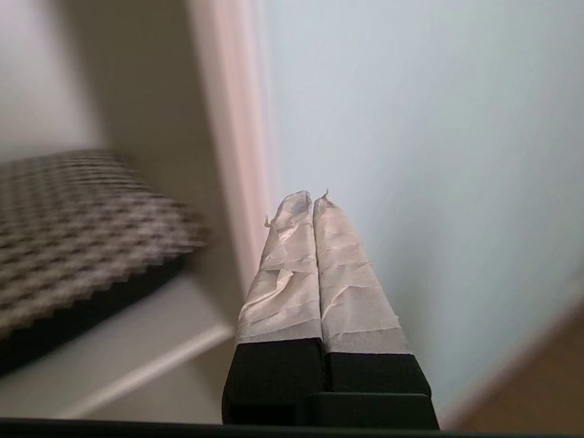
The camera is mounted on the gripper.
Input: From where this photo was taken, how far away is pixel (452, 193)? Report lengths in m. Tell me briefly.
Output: Maybe 0.474 metres.
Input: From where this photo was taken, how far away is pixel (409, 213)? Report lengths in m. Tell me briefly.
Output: Maybe 0.440 metres.
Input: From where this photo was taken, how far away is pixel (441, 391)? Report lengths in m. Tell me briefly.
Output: Maybe 0.808 metres.
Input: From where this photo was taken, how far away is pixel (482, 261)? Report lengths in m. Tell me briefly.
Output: Maybe 0.627 metres.
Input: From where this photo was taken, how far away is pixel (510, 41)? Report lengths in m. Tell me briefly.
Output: Maybe 0.403 metres.
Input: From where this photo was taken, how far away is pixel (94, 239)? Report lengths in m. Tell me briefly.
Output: Maybe 0.458 metres.
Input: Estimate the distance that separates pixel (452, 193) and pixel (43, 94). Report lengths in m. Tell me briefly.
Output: Looks like 0.665 metres.
